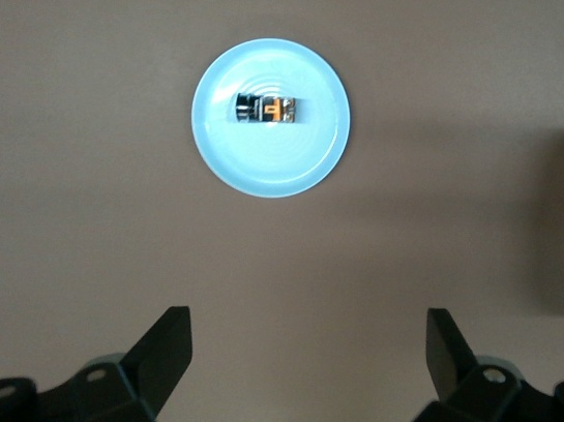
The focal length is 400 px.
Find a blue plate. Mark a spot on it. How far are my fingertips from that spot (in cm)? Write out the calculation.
Where the fingertips would meet: at (309, 329), depth ≈ 16.4 cm
Blue plate: at (265, 158), depth ≈ 49.4 cm
Ahead = object depth - fingertip depth = 49.4 - 16.4 = 33.0 cm
Right of the fingertips ≈ -7.5 cm
Down from the fingertips ≈ -8.6 cm
Distance = √(ahead² + right² + down²) = √(33.0² + (-7.5)² + (-8.6)²) = 34.9 cm
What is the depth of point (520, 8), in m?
0.48
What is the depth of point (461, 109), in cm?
49.5
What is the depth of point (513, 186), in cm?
51.4
